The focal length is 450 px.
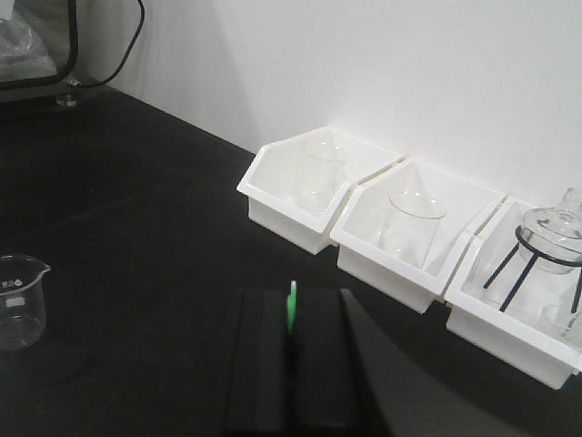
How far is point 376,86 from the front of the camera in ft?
2.397

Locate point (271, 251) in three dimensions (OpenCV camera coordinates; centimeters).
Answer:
(-2.7, 6.6, 63.1)

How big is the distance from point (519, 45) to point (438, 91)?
0.119 meters

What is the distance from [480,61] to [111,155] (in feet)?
2.061

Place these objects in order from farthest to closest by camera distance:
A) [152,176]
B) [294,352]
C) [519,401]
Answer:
[152,176] → [519,401] → [294,352]

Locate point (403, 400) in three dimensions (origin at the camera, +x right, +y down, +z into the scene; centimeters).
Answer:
(1.8, 3.1, 7.2)

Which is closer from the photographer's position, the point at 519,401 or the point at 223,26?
the point at 519,401

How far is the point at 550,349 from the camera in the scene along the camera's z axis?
18.19 inches

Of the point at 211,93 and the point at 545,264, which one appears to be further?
the point at 211,93

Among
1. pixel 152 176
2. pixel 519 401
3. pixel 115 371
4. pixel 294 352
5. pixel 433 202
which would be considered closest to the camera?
pixel 294 352

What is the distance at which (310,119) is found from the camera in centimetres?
82.6

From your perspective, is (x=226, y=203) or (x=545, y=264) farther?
(x=226, y=203)

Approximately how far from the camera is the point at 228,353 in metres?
0.093

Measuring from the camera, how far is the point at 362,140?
77.5cm

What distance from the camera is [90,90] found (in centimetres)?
109.7

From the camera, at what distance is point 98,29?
3.623 ft

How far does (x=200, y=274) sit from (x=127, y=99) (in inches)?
26.99

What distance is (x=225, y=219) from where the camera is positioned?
2.249 feet

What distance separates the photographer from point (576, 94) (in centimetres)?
57.7

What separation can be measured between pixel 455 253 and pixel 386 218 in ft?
0.356

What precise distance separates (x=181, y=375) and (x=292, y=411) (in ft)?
1.272

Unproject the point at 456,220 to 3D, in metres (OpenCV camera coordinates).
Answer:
(0.255, 0.024, 0.691)

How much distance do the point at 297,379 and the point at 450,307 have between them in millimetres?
542
